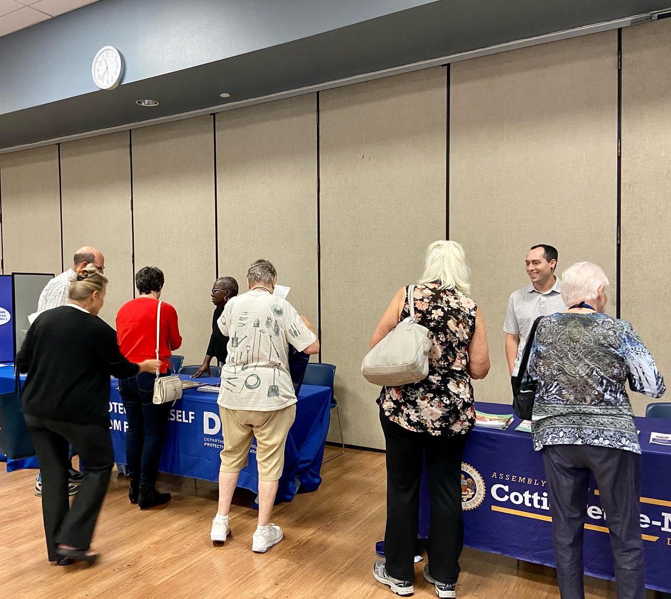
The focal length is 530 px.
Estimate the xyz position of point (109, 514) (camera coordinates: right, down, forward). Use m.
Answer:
(-1.48, 1.41, 3.48)

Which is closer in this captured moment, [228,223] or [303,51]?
[303,51]

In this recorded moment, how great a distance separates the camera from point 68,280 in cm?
373

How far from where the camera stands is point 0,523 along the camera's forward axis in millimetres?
3365

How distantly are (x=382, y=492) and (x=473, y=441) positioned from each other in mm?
1482

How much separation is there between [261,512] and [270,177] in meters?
3.38

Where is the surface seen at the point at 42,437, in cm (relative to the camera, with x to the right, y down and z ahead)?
(-152, 72, 276)

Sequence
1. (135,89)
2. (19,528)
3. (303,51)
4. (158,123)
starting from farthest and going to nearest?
(158,123)
(135,89)
(303,51)
(19,528)

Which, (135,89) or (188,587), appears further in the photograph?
(135,89)

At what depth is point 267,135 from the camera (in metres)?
5.33

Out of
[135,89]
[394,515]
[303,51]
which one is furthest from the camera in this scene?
[135,89]

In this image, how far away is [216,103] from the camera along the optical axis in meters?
5.40

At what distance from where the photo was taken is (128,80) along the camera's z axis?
463cm

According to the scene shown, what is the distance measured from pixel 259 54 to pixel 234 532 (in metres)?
3.40

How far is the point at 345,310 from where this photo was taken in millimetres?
4988

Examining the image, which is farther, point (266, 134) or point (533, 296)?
point (266, 134)

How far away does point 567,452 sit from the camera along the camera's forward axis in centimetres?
207

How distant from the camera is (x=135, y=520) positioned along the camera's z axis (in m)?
3.39

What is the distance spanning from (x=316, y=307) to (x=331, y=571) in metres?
2.76

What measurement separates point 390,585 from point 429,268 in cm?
153

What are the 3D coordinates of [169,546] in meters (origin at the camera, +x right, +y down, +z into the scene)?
(-0.95, 1.41, 3.02)

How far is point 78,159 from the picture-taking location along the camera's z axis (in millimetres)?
6711

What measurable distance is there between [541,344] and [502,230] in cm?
227
